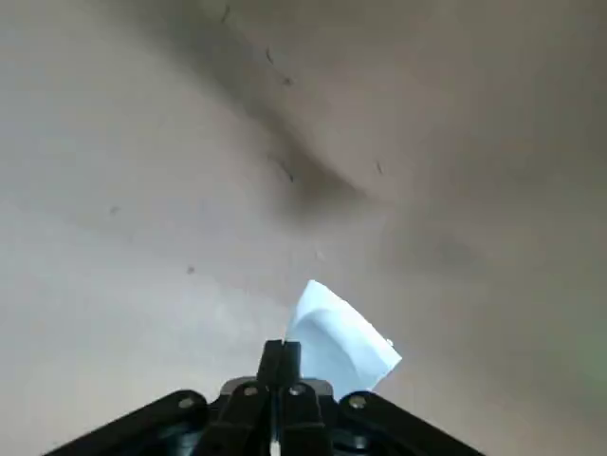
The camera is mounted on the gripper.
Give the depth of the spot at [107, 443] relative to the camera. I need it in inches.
Looks like 3.4 in.
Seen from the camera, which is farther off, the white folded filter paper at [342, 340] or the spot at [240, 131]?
It would be the spot at [240, 131].
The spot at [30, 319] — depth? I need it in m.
Maybe 0.223 m.
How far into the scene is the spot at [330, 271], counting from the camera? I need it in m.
Around 0.249 m.
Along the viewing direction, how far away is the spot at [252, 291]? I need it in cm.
Its depth is about 24.4 cm.
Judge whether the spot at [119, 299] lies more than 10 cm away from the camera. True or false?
True.
